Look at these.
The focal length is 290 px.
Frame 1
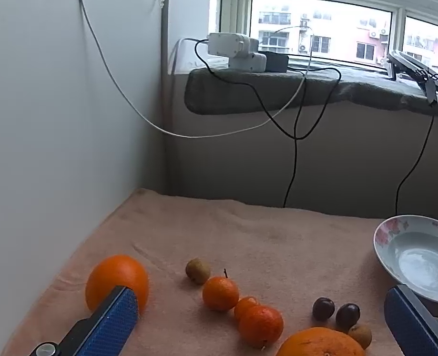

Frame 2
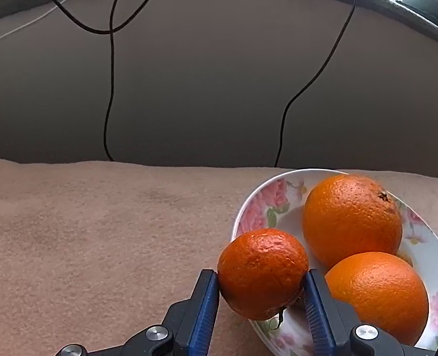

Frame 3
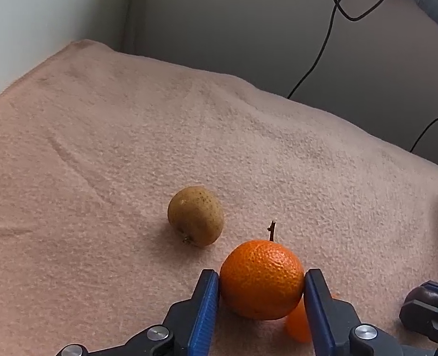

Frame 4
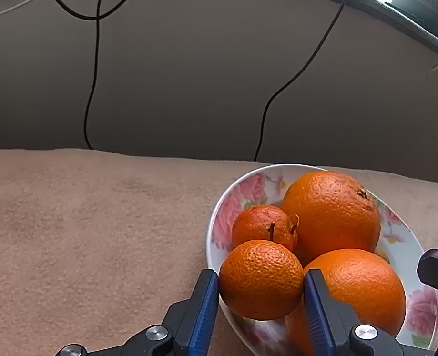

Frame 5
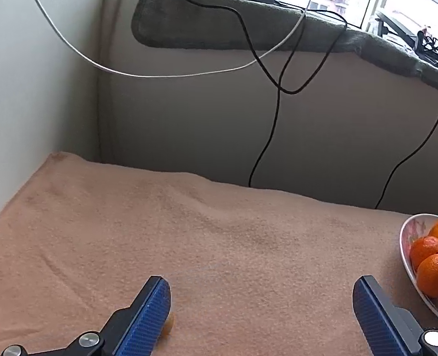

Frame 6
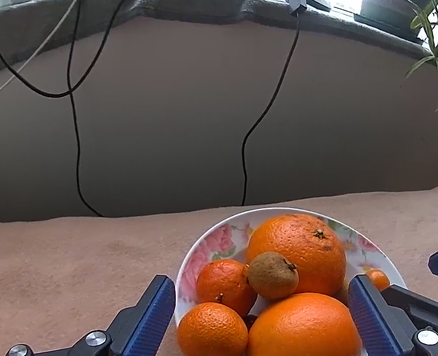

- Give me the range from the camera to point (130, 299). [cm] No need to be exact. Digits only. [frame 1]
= 11
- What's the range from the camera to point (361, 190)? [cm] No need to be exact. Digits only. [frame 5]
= 47
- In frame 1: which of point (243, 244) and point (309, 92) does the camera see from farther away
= point (309, 92)
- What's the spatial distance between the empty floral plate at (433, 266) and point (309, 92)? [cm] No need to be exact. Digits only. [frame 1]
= 36
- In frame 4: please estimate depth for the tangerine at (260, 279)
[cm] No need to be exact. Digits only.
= 11
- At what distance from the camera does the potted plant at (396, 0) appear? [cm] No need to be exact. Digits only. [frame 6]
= 37
